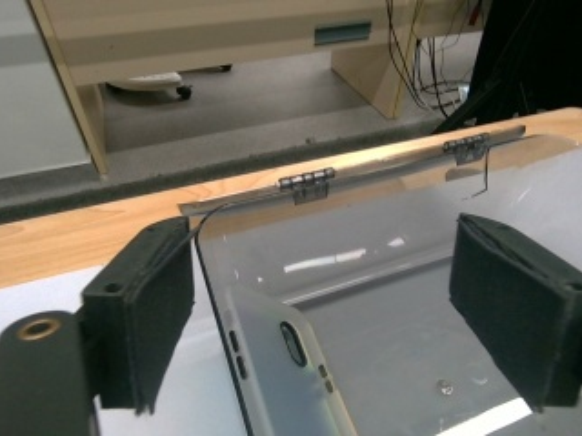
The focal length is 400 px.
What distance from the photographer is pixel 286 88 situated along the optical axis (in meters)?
1.87

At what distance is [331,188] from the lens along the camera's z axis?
210 millimetres

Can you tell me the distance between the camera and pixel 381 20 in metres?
1.36

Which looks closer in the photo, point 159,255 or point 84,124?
point 159,255

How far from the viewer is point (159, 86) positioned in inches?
67.79

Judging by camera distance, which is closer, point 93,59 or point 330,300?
point 330,300

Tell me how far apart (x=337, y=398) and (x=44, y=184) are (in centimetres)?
137.6

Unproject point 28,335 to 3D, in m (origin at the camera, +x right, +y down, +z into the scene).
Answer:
(-0.041, 0.018, 0.060)

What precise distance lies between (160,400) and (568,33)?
4.809ft

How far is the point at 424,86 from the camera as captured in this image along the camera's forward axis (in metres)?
1.70

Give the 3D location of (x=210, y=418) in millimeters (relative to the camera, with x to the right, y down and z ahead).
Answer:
(-44, 108, 211)

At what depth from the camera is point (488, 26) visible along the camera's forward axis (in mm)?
1244

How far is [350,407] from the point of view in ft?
0.71

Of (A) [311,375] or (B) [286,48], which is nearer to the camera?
(A) [311,375]

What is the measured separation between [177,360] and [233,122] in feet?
4.90

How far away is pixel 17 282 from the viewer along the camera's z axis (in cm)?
29.7

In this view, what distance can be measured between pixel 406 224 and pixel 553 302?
19.2 centimetres

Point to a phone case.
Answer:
[288,364]
